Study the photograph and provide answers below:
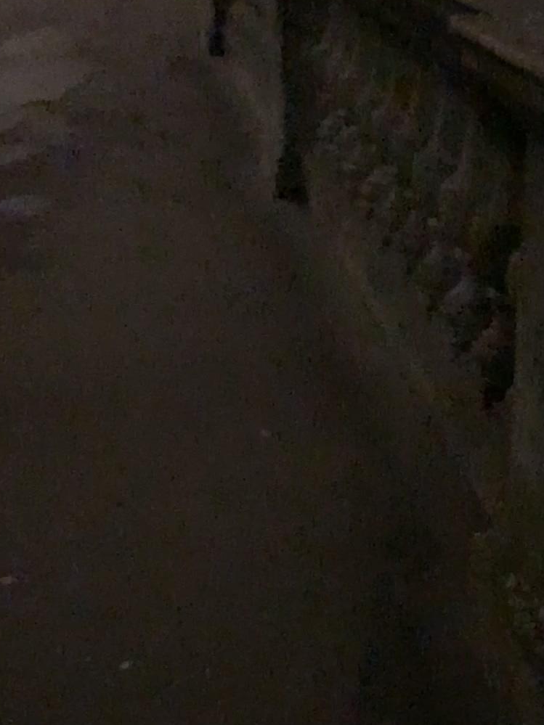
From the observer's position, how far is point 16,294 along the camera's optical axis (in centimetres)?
395

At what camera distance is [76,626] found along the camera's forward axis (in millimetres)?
2227

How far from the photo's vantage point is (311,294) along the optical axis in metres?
3.72

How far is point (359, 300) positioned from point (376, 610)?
1553 millimetres

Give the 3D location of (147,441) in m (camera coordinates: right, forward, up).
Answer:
(-0.31, 2.91, -0.20)

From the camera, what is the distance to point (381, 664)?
2.07 m

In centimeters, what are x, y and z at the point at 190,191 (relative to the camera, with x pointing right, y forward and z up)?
(-34, 496, 72)

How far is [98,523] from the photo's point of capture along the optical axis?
257cm

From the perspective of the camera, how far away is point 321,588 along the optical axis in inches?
90.1

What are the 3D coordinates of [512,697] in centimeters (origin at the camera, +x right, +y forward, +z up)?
(41, 192, -57)

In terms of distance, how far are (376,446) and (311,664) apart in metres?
0.82

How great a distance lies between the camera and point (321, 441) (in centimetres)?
285

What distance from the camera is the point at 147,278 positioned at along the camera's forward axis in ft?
13.1

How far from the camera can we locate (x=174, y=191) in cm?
499
